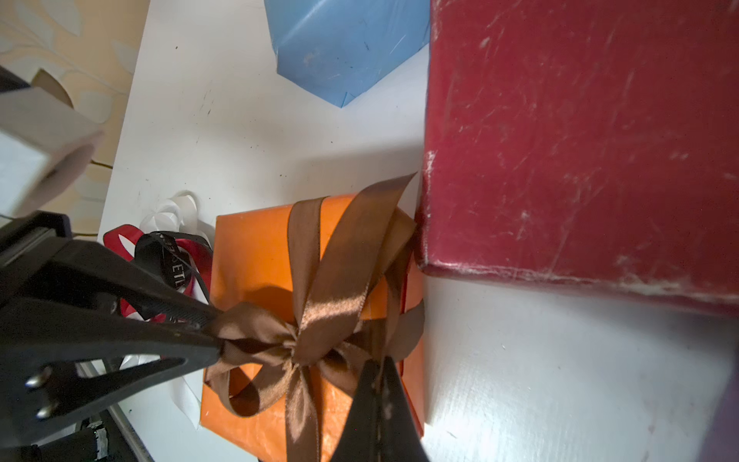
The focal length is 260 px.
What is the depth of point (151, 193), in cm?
41.2
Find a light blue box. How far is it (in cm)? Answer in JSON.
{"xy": [340, 42], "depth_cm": 18.2}
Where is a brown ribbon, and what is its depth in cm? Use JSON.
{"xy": [329, 340], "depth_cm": 11.4}
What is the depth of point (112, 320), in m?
0.132
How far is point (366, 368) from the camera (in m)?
0.087
